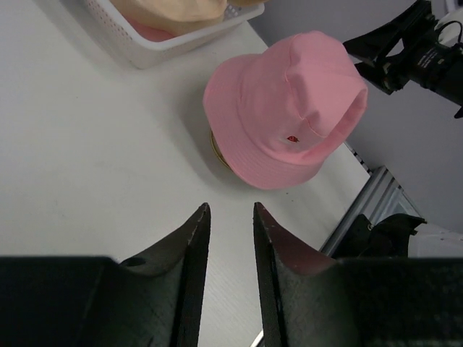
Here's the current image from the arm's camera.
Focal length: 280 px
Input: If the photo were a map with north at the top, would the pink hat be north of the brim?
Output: yes
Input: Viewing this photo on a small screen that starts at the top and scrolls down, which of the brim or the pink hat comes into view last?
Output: the brim
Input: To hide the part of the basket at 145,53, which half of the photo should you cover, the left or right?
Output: left
